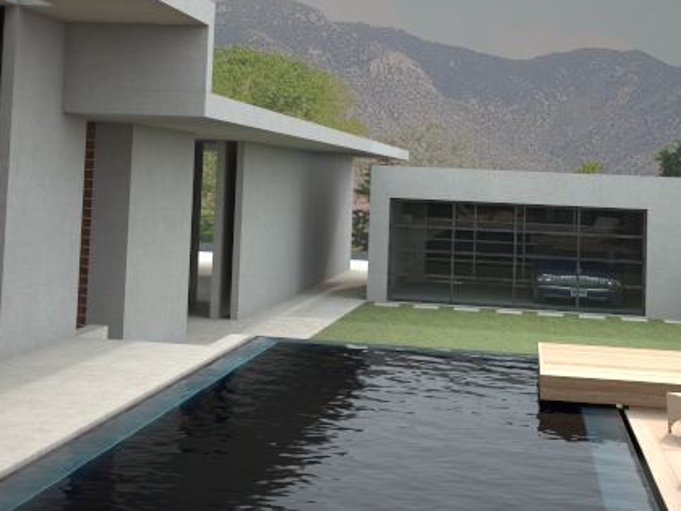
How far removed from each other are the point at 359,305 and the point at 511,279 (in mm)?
3284

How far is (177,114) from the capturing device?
1424 cm

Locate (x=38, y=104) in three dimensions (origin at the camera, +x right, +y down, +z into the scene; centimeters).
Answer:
(-293, -144, 1367)

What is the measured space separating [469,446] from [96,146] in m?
8.32

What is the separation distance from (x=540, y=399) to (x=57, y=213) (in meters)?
5.17

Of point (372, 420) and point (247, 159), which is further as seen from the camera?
point (247, 159)

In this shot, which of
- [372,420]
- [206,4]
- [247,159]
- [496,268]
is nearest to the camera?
[372,420]

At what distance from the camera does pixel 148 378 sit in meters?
12.6

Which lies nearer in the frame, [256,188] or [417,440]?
[417,440]

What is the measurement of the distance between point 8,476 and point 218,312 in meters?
15.8

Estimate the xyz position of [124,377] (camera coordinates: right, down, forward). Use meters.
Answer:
(-1.89, 1.05, 12.62)

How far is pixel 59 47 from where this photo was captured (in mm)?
14174

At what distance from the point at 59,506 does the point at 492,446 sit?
11.7ft

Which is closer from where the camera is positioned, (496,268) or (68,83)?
(68,83)

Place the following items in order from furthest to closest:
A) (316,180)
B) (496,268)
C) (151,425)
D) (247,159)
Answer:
1. (316,180)
2. (496,268)
3. (247,159)
4. (151,425)

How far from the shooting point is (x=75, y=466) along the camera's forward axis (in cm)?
887

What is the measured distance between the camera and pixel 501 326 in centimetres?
2573

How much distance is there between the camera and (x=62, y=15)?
13714mm

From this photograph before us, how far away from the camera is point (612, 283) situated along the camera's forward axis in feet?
96.7

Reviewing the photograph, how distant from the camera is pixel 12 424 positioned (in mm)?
10101

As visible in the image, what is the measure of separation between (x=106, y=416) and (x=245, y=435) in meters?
1.16

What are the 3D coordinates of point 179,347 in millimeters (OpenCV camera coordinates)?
(-1657, 935, 14863)

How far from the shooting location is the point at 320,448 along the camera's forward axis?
9.89m
